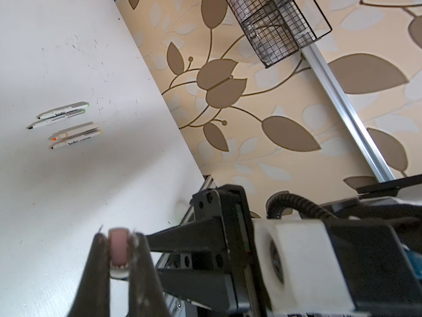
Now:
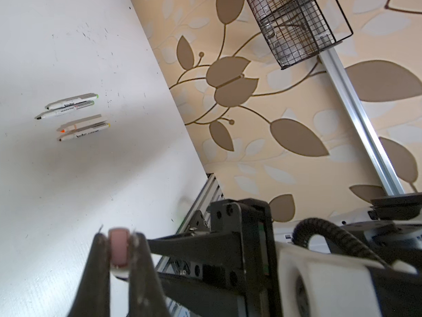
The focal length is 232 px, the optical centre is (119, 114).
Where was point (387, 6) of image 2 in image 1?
[362, 2]
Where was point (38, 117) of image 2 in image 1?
[30, 127]
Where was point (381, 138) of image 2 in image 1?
[369, 129]
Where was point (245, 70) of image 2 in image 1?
[234, 71]
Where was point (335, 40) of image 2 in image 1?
[316, 37]
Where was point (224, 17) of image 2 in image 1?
[209, 22]
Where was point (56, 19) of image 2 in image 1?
[45, 33]
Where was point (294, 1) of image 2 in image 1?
[271, 3]
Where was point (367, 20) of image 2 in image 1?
[345, 17]
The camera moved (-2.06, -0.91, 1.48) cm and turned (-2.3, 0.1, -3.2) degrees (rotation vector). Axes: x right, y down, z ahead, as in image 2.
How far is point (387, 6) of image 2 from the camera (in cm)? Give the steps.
In image 1: (362, 2)
Lens distortion: small, but non-square pixels can throw off triangulation
Depth ≈ 52.4 cm
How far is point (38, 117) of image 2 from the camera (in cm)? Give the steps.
In image 1: (30, 127)
Lens distortion: small
Corrected for the turn = (30, 127) rotated by (2.3, -0.1, 3.2) degrees = (29, 113)
Shift in x = 29 − 38 = -9 px, too small to triangulate
Depth ≈ 37.8 cm
